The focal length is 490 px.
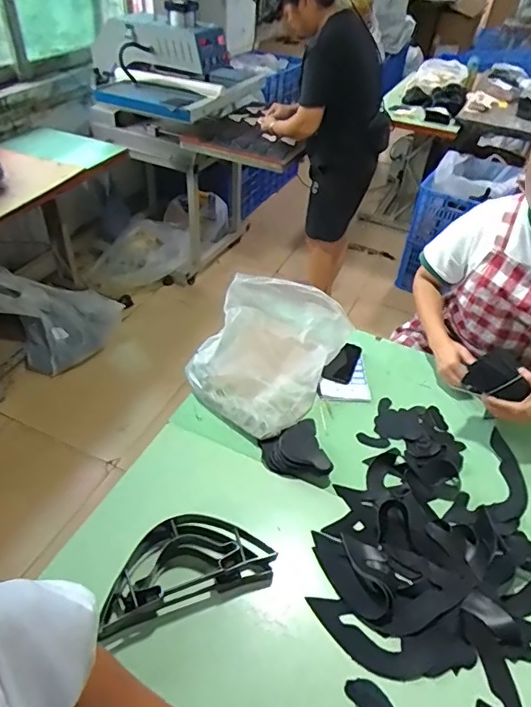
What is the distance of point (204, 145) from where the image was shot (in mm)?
2083

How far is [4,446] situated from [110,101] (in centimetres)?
135.2

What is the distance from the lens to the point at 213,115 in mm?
2177

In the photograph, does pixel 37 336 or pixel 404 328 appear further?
pixel 37 336

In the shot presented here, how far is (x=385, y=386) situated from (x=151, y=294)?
1.466m

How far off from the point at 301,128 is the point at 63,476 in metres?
1.527

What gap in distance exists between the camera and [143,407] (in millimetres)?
1955

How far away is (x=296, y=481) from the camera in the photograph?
0.983 meters

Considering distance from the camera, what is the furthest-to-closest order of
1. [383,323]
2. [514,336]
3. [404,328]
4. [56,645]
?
[383,323], [404,328], [514,336], [56,645]

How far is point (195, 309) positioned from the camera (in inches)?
94.11

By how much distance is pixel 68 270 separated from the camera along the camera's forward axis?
2190 millimetres

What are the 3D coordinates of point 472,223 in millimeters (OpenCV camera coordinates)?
(494, -310, 1180)

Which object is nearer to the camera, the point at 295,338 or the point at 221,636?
the point at 221,636

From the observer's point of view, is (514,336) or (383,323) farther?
(383,323)

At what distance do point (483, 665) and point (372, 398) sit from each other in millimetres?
561

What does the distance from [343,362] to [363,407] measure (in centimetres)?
17.3

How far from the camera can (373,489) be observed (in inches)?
39.11

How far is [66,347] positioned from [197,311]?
0.662m

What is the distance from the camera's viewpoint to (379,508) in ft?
3.107

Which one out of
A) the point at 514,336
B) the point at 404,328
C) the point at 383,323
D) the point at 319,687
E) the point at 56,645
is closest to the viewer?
the point at 56,645

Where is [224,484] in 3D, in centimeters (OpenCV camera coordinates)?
(-8.0, 25.8, 97.0)

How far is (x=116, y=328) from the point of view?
208.2cm

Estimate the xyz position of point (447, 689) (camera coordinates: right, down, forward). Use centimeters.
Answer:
(27.1, 50.1, 73.7)
